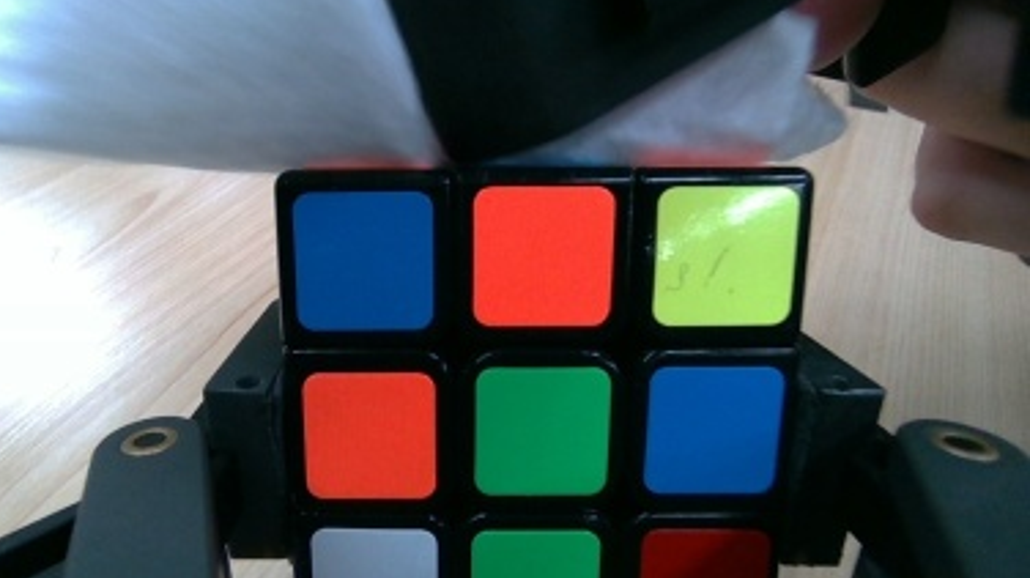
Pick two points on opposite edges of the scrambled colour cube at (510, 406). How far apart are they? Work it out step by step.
Physical size ≈ 5.9 cm
Edges: (286, 406), (790, 406)
Apparent size = 790 − 286 = 504 px
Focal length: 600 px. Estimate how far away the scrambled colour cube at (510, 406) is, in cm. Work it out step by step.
Distance = focal length × physical size / apparent size = 600 × 5.9 / 504 = 7.0 cm
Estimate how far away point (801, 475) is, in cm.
7.0
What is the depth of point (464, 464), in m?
0.070
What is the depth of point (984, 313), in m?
0.227
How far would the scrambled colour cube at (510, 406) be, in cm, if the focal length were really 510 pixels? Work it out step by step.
Distance = focal length × physical size / apparent size = 510 × 5.9 / 504 = 6.0 cm
